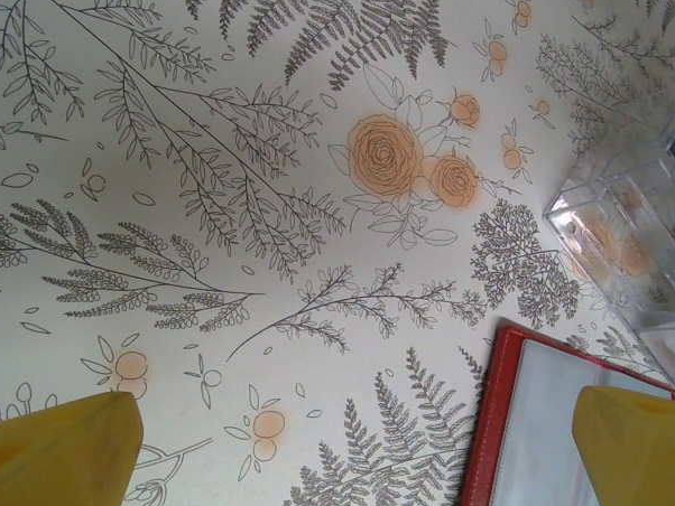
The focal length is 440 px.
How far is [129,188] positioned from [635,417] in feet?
0.544

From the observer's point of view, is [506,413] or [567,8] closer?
[506,413]

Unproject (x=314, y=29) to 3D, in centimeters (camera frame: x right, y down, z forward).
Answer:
(-1.0, -10.2, 19.7)

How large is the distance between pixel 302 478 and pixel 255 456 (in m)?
0.023

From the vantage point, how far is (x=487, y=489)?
0.212 metres

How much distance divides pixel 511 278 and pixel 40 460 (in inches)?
8.54

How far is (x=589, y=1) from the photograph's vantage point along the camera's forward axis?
0.892ft

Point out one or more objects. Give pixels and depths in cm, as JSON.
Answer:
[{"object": "card holder", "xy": [546, 429], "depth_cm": 23.3}]

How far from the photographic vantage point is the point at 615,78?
27.7 cm

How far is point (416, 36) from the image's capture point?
0.218 meters

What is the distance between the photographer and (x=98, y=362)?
0.514ft

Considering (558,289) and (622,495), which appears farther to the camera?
(558,289)

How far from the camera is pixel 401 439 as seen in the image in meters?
0.201

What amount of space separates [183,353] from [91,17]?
0.130 metres

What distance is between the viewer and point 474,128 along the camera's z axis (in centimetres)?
22.9

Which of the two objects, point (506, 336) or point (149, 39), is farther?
point (506, 336)

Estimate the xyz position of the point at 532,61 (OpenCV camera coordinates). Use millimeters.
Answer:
(113, -112, 249)

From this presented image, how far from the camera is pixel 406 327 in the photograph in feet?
0.675
